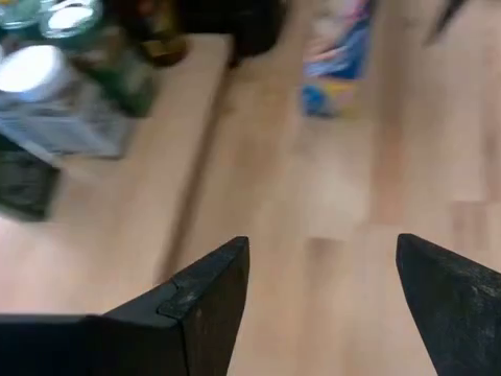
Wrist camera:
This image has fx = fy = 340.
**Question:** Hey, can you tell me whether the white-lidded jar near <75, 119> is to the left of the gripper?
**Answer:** Yes.

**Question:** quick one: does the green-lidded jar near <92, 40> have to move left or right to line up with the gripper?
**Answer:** Right.

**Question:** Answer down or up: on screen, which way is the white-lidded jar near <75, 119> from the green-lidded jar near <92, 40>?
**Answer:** Down.

